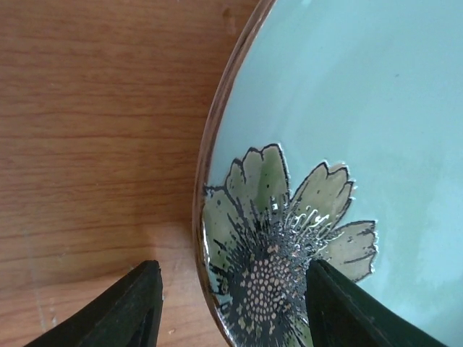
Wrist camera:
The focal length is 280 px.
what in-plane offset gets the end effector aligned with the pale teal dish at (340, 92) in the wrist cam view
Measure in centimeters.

Approximately 3.8 cm to the right and 5.6 cm up.

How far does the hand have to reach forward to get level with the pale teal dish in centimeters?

3.3 cm.

